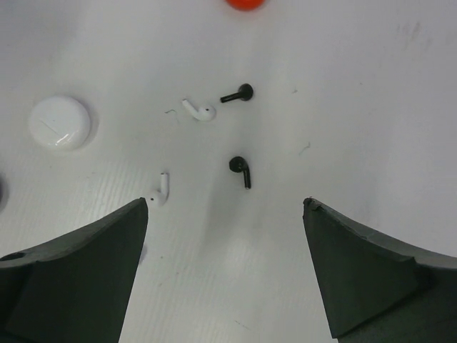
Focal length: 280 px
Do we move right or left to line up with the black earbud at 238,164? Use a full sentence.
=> Horizontally, the black earbud at 238,164 is offset from the gripper to the right.
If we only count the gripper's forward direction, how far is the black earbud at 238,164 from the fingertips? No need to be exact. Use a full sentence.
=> In the gripper's forward direction, the gap from the tips to the black earbud at 238,164 measures 9 centimetres.
